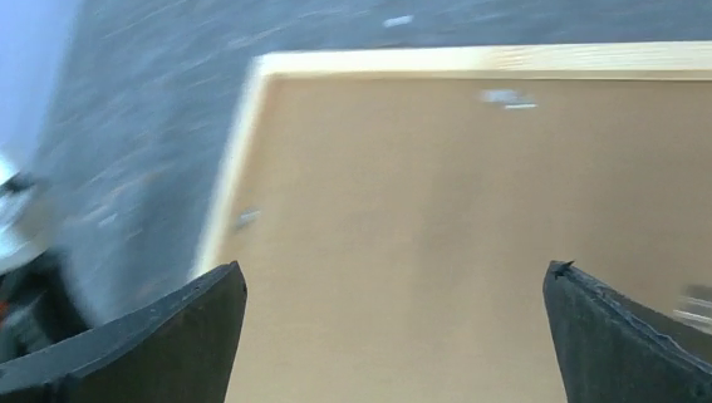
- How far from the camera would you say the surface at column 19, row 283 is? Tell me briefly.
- The distance between the lens and the surface at column 19, row 283 is 334 mm.
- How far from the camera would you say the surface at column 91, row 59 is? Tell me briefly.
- The distance between the lens and the surface at column 91, row 59 is 591 mm.
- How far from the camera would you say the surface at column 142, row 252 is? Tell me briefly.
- The distance between the lens and the surface at column 142, row 252 is 456 mm.
